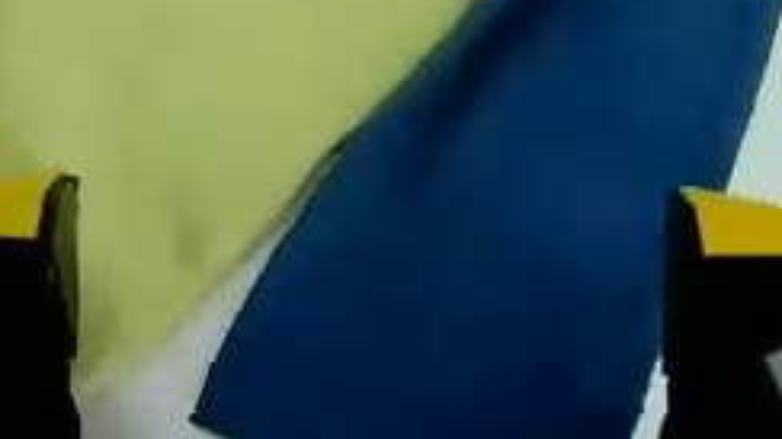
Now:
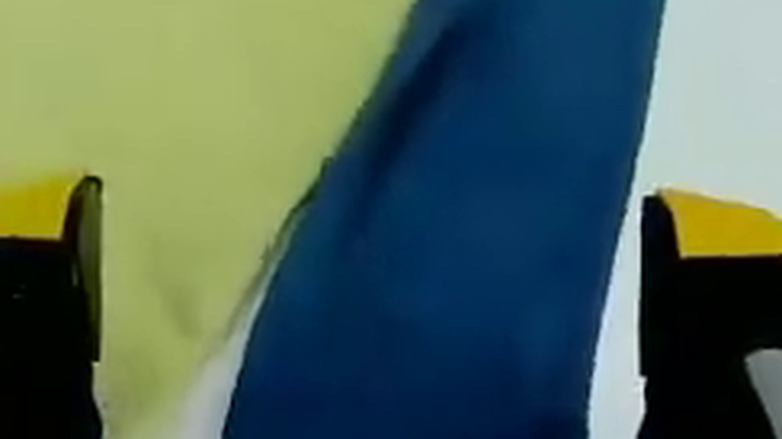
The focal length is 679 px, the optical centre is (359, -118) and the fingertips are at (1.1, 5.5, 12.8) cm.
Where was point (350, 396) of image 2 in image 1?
[356, 369]
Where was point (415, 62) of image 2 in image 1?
[502, 3]
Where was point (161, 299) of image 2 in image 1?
[170, 230]
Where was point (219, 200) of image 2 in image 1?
[254, 145]
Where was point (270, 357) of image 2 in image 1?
[275, 307]
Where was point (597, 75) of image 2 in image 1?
[703, 43]
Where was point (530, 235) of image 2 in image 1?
[596, 215]
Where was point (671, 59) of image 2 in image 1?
out of view
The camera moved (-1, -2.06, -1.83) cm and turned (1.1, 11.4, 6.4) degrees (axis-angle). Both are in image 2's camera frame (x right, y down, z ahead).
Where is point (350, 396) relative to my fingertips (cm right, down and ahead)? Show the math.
In image 1: (356, 369)
Lens distortion: too large to triangulate
Depth by eye: about 13.0 cm
Right of the camera: about -0.2 cm
Down from the camera: about 12.5 cm
From the fingertips = (right, down, depth) - fingertips = (-0.2, 12.5, 13.0) - (1.1, 5.5, 12.8) = (-1.3, 7.0, 0.2) cm
Between the fingers? no
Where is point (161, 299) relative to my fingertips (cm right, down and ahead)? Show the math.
In image 1: (170, 230)
Lens distortion: too large to triangulate
Depth by eye: about 14.5 cm
Right of the camera: about -5.1 cm
Down from the camera: about 10.7 cm
From the fingertips = (right, down, depth) - fingertips = (-5.1, 10.7, 14.5) - (1.1, 5.5, 12.8) = (-6.2, 5.2, 1.7) cm
Between the fingers? no
